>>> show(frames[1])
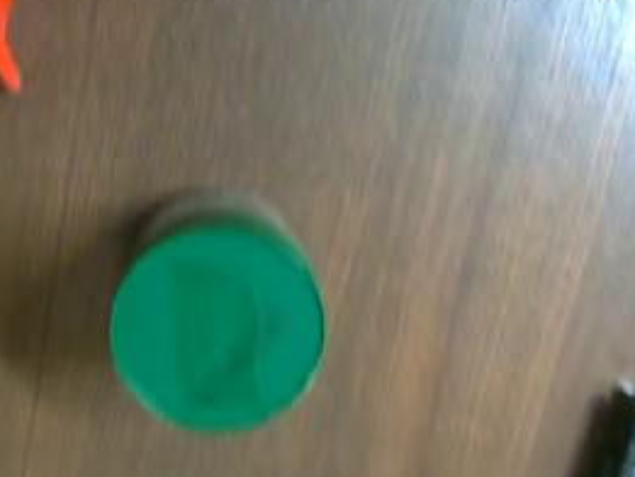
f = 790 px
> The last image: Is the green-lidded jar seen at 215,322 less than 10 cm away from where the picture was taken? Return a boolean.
False
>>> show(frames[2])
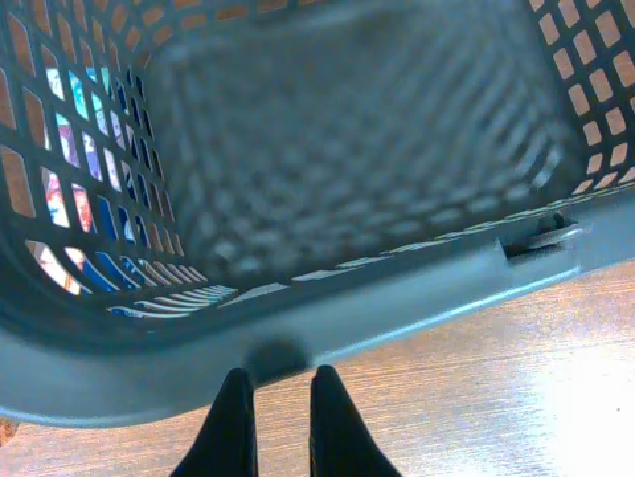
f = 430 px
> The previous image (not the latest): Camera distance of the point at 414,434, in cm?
Estimated at 34.5 cm.
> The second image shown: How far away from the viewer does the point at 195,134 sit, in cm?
Looks like 36.6 cm.
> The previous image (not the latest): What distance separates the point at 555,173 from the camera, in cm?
That's 32.8 cm.
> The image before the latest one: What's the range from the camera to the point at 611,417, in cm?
Estimated at 35.2 cm.
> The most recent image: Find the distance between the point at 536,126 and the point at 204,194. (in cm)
Straight line: 30.5 cm.
